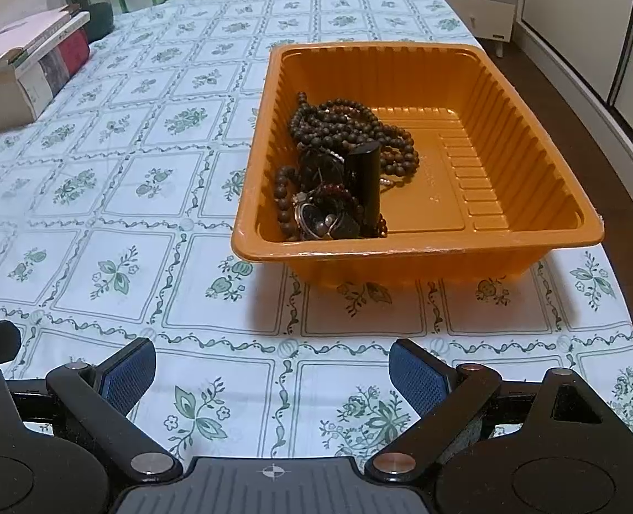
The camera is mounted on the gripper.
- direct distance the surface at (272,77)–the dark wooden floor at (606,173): 1299 mm.
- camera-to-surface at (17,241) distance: 291 mm.
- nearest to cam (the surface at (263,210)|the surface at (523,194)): The surface at (263,210).
